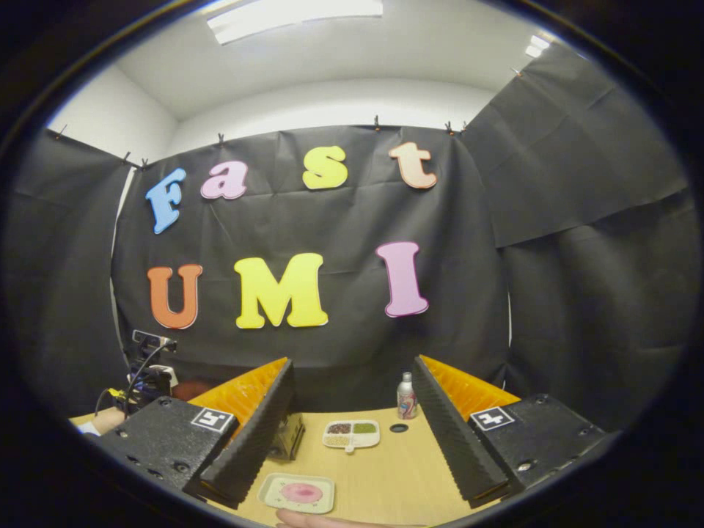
the spot at pixel (455, 156) z distance from camera:
100 centimeters
camera depth of the spot at pixel (269, 261):
86 centimeters
the spot at pixel (230, 141) depth:
95 centimeters
